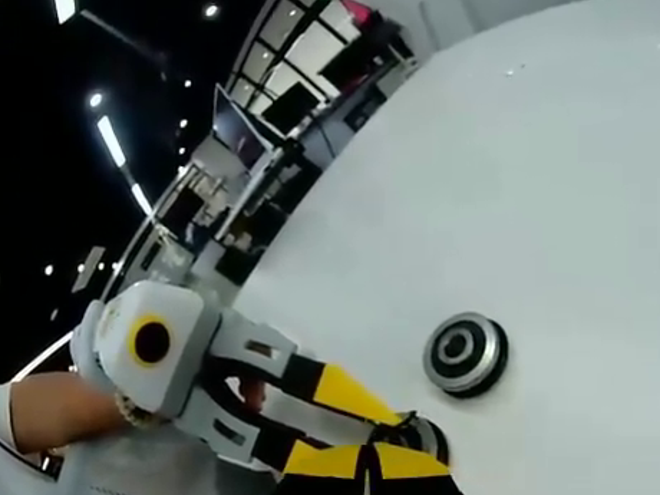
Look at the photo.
What depth would a depth sensor at the camera report for pixel 157,263? (Unit: centimeters) No need to be exact. Reply in plain English.
About 446 cm.
What depth would a depth sensor at the camera report for pixel 471,436? (Unit: centimeters) No need to be exact. Reply in plain English.
About 11 cm.
What depth would a depth sensor at the camera report for pixel 269,210? (Unit: centimeters) No need to be exact. Reply in plain English.
About 338 cm.
What depth would a depth sensor at the camera report for pixel 465,276? (Unit: centimeters) No need to be exact. Reply in plain English.
About 18 cm.
What depth would a depth sensor at the camera report for pixel 360,111? (Unit: centimeters) No need to be exact. Reply in plain English.
About 207 cm.
